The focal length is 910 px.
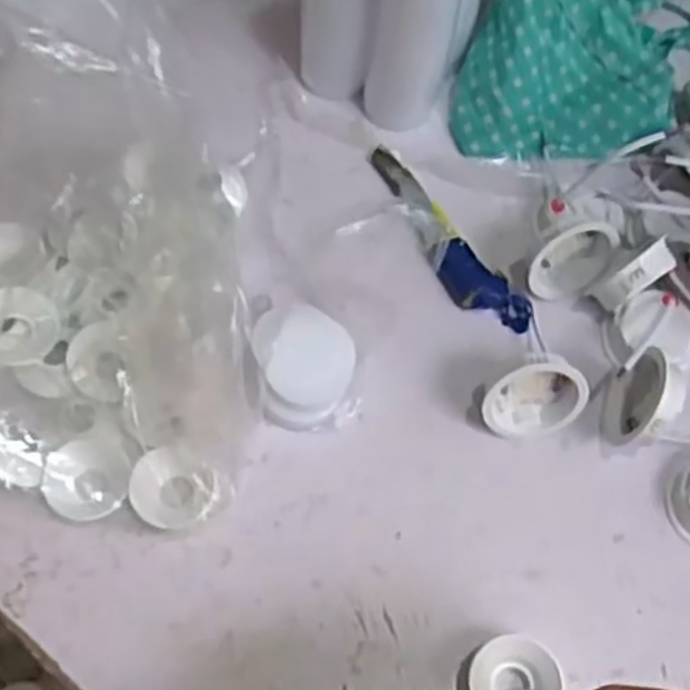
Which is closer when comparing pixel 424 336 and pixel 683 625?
pixel 683 625

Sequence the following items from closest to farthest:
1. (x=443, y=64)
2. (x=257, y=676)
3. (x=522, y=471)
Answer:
1. (x=257, y=676)
2. (x=522, y=471)
3. (x=443, y=64)

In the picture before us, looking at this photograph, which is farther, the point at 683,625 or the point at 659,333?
the point at 659,333

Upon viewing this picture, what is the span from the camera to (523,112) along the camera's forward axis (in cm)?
76.3

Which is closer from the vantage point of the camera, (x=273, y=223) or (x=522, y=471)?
(x=522, y=471)

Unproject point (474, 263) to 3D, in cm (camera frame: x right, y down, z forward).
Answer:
(10.1, -6.3, 71.0)

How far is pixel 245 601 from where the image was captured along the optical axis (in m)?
0.598

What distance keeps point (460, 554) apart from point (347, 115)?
386 mm

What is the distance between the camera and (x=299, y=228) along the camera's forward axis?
73.5cm

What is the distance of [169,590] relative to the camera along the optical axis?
59.6 cm

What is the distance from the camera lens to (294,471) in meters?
0.642

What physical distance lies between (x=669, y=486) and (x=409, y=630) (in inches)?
8.37

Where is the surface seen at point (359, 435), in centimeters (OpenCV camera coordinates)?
(1.1, 6.6, 65.7)

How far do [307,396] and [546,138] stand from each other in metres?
0.327

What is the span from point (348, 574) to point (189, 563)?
0.350 ft

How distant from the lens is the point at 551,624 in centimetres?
60.4

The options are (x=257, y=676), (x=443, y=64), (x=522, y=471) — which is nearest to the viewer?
(x=257, y=676)

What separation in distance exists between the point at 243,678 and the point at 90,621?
10.7 centimetres

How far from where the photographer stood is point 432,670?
579 millimetres

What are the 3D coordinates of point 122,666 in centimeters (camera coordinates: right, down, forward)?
(-14.1, 20.4, 57.6)

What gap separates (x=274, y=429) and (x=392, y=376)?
9.7cm

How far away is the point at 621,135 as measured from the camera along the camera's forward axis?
0.759 m

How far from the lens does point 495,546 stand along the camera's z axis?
628mm
